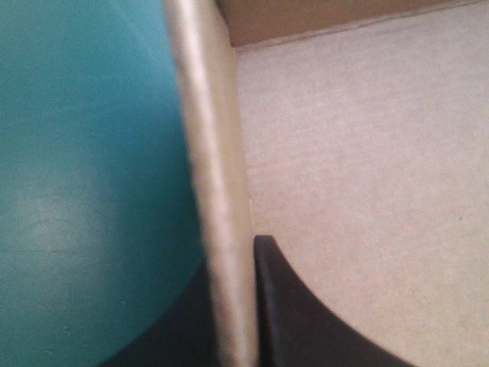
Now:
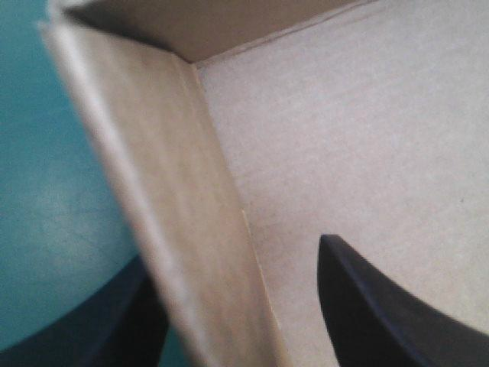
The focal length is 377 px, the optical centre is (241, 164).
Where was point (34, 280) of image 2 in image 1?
[61, 249]
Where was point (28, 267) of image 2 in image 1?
[58, 237]
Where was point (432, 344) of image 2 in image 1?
on the gripper
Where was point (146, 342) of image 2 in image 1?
on the gripper
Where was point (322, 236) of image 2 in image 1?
on the gripper
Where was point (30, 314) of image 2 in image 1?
[54, 280]
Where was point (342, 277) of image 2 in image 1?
on the gripper
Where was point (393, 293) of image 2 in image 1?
on the gripper
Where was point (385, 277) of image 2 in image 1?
on the gripper
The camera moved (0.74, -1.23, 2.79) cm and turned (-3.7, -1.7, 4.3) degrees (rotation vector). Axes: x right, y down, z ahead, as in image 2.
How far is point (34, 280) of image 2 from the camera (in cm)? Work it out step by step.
Match in image 1: (61, 249)
Lens distortion: small
Corrected for the turn = (61, 249) rotated by (3.7, 1.7, -4.3) degrees = (83, 235)
Disparity in x = 83 − 34 = 49 px
Pixels from centre = 83 − 241 = -158 px
Depth = (focal length × move right − pixels from centre × move ahead) ÷ disparity = (377 × 0.74 − (-158) × 2.79) ÷ 49 = (278.98 − (-440.82)) ÷ 49 = 719.8 ÷ 49 = 14.7 cm
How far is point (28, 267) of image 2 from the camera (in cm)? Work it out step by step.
Match in image 1: (58, 237)
Lens distortion: small
Corrected for the turn = (58, 237) rotated by (3.7, 1.7, -4.3) degrees = (78, 224)
Disparity in x = 78 − 28 = 50 px
Pixels from centre = 78 − 241 = -163 px
Depth = (focal length × move right − pixels from centre × move ahead) ÷ disparity = (377 × 0.74 − (-163) × 2.79) ÷ 50 = (278.98 − (-454.77)) ÷ 50 = 733.75 ÷ 50 = 14.7 cm
